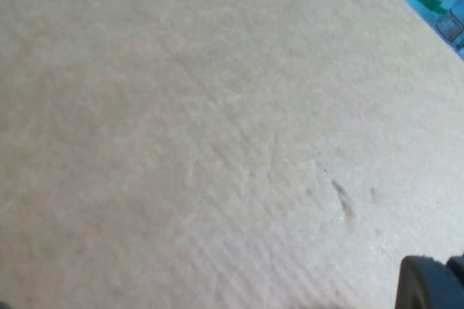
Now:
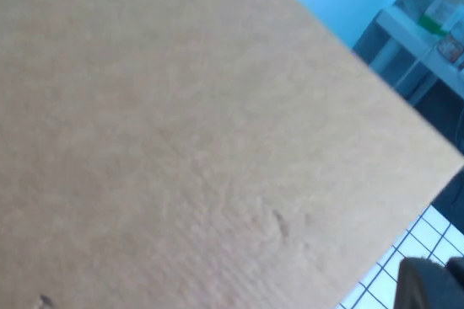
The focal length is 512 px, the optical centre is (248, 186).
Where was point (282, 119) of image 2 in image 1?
[331, 61]
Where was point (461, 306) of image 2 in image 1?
on the gripper
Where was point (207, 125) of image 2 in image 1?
[241, 59]
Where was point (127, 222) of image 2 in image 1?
[138, 186]
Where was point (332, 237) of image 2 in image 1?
[406, 220]
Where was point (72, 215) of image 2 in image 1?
[51, 169]
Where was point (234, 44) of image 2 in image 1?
out of view
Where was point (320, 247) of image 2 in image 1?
[393, 233]
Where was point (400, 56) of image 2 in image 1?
hidden
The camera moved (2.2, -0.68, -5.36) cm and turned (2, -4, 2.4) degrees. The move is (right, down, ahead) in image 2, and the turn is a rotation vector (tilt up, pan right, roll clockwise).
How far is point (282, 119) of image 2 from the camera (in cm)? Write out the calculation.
In image 1: (331, 61)
Lens distortion: small
Corrected for the turn = (331, 61) rotated by (-2, 4, -2.4) degrees = (362, 74)
Parallax in x = 362 - 282 = 80 px
Pixels from centre = 362 - 248 = 114 px
Depth = (focal length * move right - pixels from centre * move ahead) / parallax = (512 * 2.2 - 114 * (-5.36)) / 80 = (1126.4 - (-611.04)) / 80 = 1737.44 / 80 = 21.7 cm
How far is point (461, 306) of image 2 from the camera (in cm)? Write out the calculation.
In image 1: it moves with the camera, so can't triangulate
Estimated depth: about 9.2 cm
